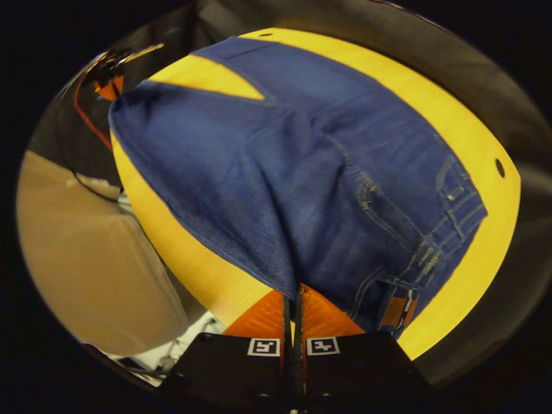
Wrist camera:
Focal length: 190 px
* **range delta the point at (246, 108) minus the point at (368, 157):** 38mm
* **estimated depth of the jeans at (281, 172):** 191mm
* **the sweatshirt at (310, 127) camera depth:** Not in view
